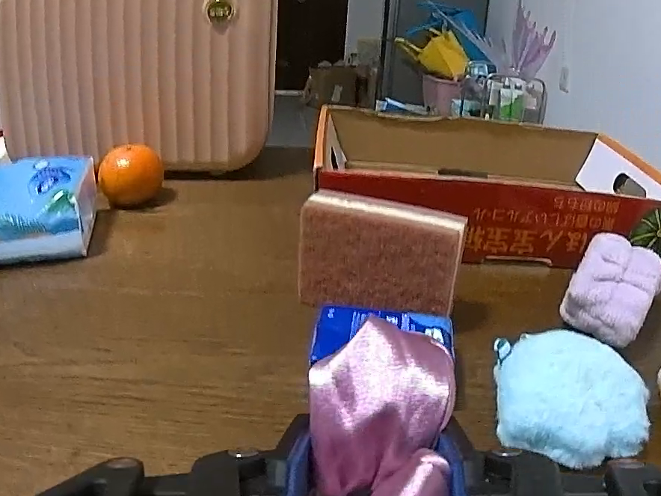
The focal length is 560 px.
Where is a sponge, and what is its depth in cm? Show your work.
Pixel: (381, 254)
Edge pixels: (300, 246), (459, 264)
Span in pixels = √((459 − 300)² + (264 − 246)²) = 160 px
True span ≈ 9.9 cm
Distance = focal length × true span / span in pixels = 560 × 9.9 / 160 = 34.6 cm
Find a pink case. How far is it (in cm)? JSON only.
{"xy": [149, 42], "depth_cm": 47.2}
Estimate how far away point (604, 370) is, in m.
0.269
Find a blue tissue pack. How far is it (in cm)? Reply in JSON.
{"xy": [25, 210], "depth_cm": 36.1}
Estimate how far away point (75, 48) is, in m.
0.460
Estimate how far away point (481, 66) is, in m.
2.281
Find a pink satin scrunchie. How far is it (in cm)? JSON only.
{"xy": [381, 399], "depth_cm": 13.2}
